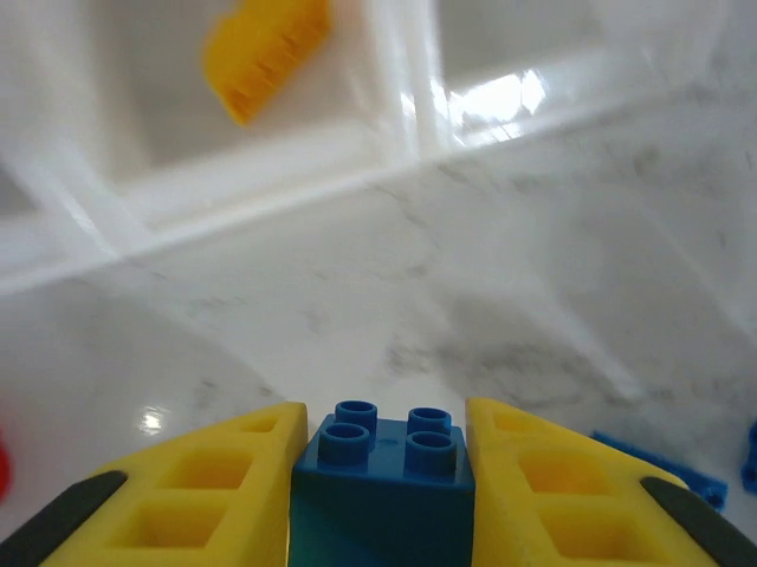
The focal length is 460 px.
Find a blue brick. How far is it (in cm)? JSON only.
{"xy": [382, 499], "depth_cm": 7.5}
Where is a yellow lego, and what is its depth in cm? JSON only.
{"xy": [258, 44], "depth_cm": 18.0}
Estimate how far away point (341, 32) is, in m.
0.21
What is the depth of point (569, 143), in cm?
21.2
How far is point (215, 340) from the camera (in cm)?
20.3
